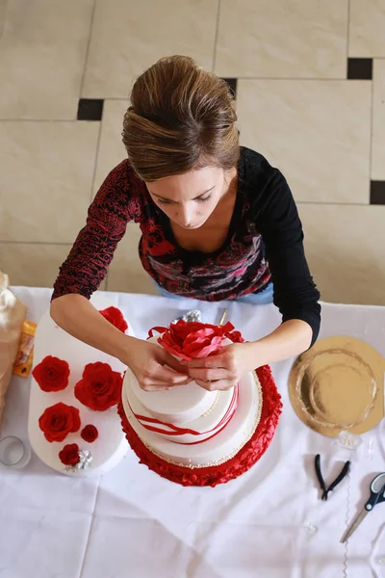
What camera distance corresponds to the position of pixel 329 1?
2307 mm

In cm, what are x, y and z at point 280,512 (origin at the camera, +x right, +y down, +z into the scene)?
(19, 49, 126)

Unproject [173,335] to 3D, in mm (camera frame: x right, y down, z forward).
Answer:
(-27, 67, 826)

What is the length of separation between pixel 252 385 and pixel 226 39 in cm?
177

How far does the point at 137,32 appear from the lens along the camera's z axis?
236 centimetres

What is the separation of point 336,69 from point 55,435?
68.6 inches

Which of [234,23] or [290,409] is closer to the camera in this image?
[290,409]

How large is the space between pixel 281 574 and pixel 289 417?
1.08ft

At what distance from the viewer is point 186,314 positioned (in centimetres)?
141

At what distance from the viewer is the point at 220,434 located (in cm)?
92

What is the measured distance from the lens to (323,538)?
123 cm

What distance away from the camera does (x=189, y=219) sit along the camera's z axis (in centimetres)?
92

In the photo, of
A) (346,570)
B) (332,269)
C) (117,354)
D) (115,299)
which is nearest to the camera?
(117,354)

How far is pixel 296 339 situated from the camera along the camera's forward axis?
3.30 ft

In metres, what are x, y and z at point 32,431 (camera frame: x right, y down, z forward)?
(-0.36, 0.32, 1.29)

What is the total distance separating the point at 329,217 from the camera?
6.75 feet

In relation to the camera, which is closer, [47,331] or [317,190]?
[47,331]

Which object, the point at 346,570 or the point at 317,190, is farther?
the point at 317,190

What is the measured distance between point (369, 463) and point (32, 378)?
800mm

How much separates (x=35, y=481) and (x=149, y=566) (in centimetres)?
32

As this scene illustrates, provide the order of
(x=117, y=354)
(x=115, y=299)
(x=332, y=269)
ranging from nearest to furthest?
(x=117, y=354) → (x=115, y=299) → (x=332, y=269)

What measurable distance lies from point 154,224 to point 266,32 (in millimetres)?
1512

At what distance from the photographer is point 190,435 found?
34.9 inches
